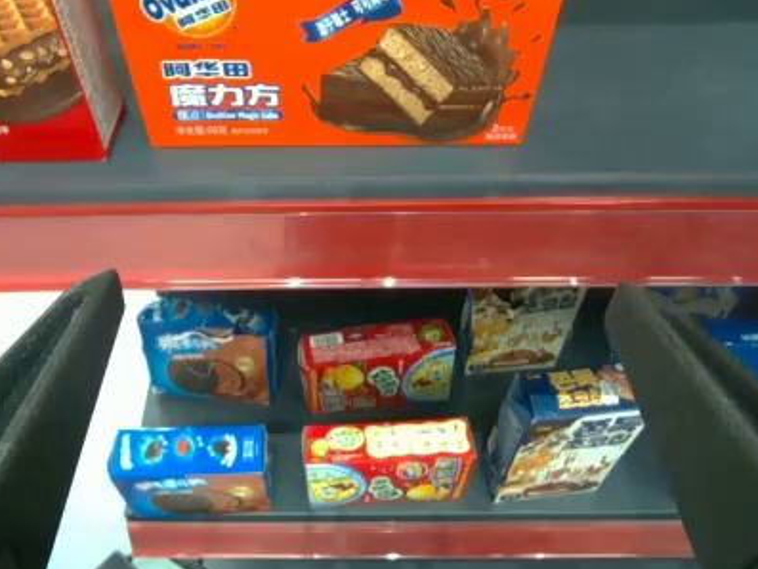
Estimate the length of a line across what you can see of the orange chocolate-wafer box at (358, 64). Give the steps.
True size ≈ 17.0 cm
Endpoints: (128, 64), (543, 64)
Size in pixels = 543 - 128 = 415 px
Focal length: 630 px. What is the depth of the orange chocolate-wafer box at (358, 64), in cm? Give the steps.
Depth = focal length × true size / size in pixels = 630 × 17.0 / 415 = 25.8 cm
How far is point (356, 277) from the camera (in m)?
0.286
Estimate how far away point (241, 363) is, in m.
0.625
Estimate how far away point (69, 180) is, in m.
0.282
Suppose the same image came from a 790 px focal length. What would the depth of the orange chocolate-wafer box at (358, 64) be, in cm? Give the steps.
Depth = focal length × true size / size in pixels = 790 × 17.0 / 415 = 32.4 cm
